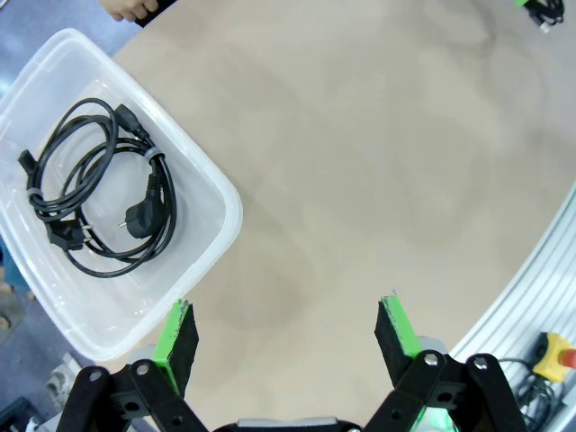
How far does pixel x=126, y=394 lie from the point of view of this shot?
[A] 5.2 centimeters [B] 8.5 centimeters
B
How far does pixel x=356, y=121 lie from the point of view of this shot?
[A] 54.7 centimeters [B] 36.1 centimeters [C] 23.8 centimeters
B
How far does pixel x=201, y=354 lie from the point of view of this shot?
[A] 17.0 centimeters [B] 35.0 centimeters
B
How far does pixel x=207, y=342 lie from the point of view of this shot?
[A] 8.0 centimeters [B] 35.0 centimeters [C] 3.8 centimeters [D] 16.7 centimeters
B
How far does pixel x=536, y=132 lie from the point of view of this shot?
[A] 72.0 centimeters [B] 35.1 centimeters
B
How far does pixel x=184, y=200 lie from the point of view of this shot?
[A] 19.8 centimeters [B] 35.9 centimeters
B
